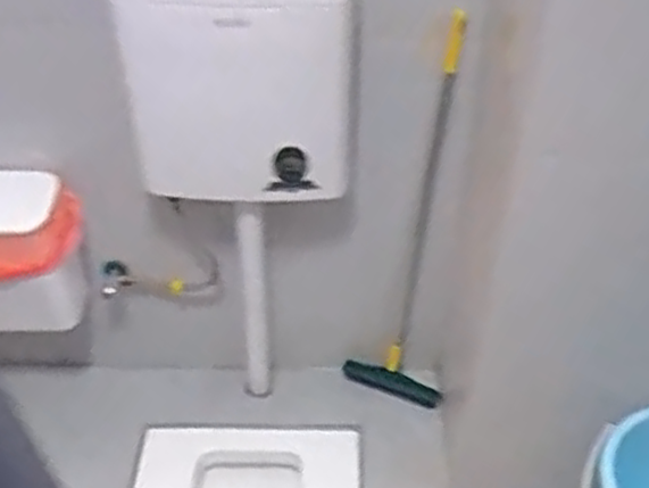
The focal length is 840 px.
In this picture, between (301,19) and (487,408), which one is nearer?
(301,19)

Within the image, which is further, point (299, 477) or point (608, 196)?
point (299, 477)

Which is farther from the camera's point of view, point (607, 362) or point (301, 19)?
point (607, 362)

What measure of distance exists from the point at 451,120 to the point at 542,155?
7.34 inches

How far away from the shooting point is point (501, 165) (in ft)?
4.34

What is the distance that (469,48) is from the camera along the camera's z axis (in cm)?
128.8

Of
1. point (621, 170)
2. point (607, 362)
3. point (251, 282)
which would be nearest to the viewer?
point (621, 170)

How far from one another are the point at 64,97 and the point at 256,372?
66.4 cm

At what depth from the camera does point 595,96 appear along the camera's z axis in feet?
4.03

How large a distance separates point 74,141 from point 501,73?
2.241 ft

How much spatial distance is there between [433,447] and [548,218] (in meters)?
0.56

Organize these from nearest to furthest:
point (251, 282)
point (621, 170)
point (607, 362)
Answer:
point (621, 170) < point (607, 362) < point (251, 282)

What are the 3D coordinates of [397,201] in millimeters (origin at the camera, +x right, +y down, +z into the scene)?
(133, -73, 1504)

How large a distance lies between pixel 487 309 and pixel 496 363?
118 millimetres

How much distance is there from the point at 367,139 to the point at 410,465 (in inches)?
25.19

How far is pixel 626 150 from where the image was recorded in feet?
3.88

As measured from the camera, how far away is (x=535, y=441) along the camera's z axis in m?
1.57

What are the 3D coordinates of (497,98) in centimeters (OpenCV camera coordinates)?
(26.4, -21.8, 127.6)

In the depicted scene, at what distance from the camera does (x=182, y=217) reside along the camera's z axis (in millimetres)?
1458

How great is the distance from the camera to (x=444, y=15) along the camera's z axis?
1.32m

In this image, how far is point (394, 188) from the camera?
1496mm

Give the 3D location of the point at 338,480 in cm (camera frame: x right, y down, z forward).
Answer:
(2.9, 47.0, 162.4)

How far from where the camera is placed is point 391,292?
1.62 metres
